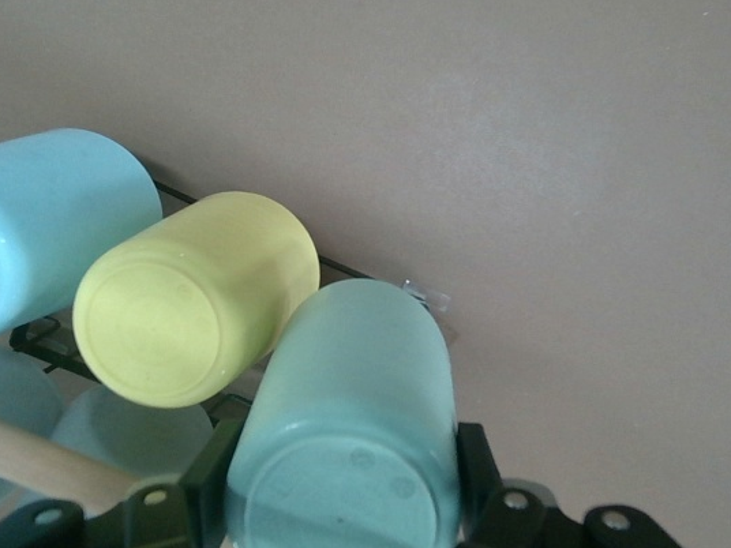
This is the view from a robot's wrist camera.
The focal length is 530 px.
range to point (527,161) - 31 cm
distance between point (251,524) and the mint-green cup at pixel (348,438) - 3 cm
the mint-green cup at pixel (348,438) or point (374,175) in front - the mint-green cup at pixel (348,438)
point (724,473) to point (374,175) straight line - 31 cm
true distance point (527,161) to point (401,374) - 22 cm
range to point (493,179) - 32 cm
